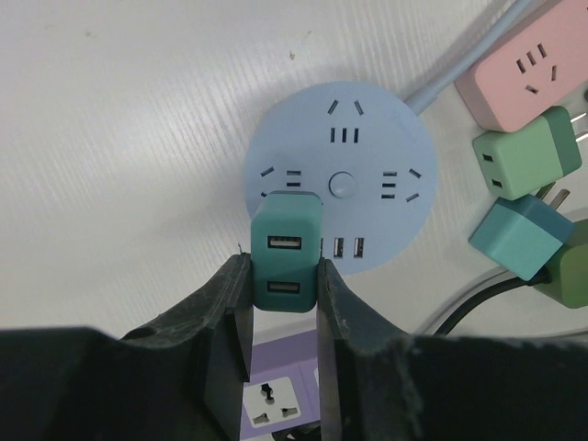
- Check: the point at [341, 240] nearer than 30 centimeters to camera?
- yes
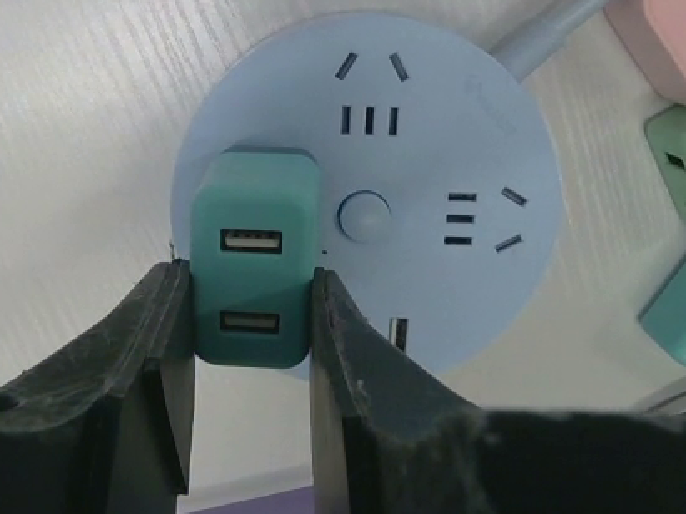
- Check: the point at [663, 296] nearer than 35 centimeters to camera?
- yes
